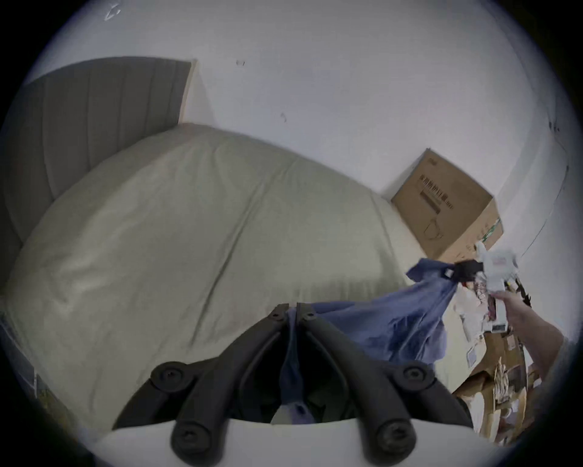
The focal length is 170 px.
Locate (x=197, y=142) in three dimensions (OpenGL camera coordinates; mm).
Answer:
(-392, 382, -586)

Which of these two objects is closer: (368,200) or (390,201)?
(368,200)

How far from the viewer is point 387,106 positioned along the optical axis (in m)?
0.716

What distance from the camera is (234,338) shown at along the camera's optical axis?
0.209 meters

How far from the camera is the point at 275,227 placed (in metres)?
0.407

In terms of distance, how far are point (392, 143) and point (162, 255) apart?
1.222 m

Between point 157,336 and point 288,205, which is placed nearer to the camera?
point 157,336

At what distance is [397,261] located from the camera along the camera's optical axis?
0.548 metres

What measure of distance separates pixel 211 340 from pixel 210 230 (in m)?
0.208

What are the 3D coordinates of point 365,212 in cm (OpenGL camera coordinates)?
(32.2, 9.4, -71.1)

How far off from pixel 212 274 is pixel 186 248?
7.0cm

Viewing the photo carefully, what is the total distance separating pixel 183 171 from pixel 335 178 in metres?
0.730

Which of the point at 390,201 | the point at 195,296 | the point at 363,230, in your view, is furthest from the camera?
the point at 390,201

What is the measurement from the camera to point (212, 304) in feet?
0.752

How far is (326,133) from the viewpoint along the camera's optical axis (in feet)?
2.831

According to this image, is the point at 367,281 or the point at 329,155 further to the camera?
the point at 329,155

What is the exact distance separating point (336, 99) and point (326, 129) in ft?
0.615

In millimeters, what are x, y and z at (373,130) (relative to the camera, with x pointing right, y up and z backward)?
(482, 611, -832)

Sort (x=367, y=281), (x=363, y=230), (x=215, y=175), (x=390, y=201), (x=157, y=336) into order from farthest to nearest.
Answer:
(x=390, y=201) > (x=363, y=230) > (x=215, y=175) > (x=367, y=281) > (x=157, y=336)

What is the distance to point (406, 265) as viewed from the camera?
559 mm

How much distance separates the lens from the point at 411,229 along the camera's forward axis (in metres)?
0.911

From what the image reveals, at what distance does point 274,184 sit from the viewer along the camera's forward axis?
551 mm

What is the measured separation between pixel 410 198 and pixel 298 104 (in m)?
0.916
